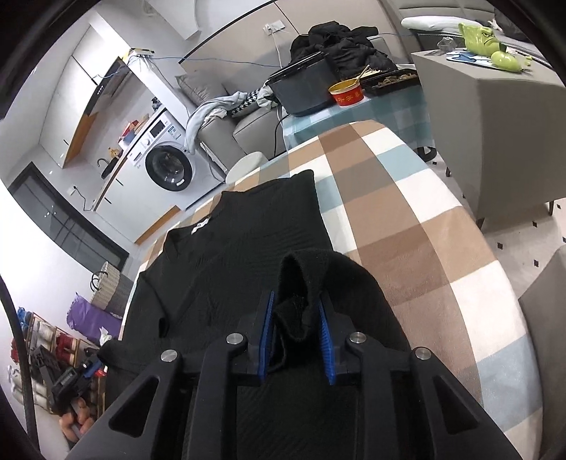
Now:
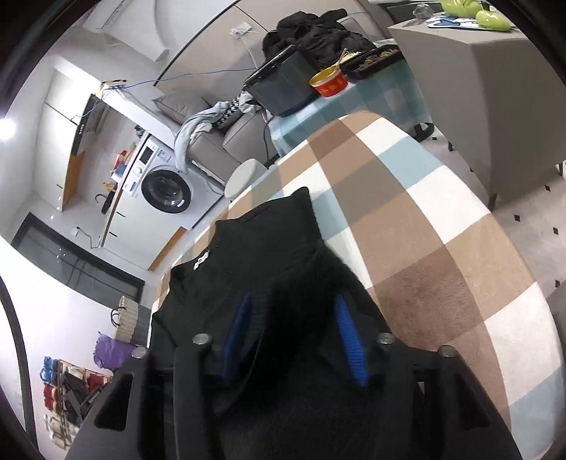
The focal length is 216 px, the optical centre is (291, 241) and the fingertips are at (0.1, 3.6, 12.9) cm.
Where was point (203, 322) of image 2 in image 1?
[194, 279]
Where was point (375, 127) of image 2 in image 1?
[379, 133]
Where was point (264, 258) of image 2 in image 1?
[263, 223]
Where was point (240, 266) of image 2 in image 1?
[239, 230]
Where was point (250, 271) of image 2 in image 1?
[248, 234]
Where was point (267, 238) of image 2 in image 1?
[268, 210]
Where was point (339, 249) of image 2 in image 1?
[332, 220]
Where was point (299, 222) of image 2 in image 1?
[300, 196]
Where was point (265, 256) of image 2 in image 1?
[264, 222]
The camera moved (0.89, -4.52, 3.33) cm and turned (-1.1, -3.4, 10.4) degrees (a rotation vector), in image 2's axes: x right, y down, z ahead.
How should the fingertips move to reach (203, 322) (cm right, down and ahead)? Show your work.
Match in image 1: (194, 279)
Lens distortion: too large to triangulate
Depth ≈ 28.0 cm
Right of the camera ≈ -12.9 cm
Down from the camera ≈ 11.8 cm
From the fingertips = (right, down, depth) − fingertips = (-12.9, 11.8, 28.0) − (0.1, 3.6, 12.9) = (-13.0, 8.2, 15.1) cm
If I closed now, would that point be between the fingertips? no
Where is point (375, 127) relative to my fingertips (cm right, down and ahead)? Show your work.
Match in image 1: (379, 133)
Lens distortion: too large to triangulate
Depth ≈ 24.8 cm
Right of the camera ≈ 11.4 cm
Down from the camera ≈ -15.6 cm
From the fingertips = (right, down, depth) − fingertips = (11.4, -15.6, 24.8) − (0.1, 3.6, 12.9) = (11.3, -19.2, 11.9) cm
If I closed now, would that point be between the fingertips? no
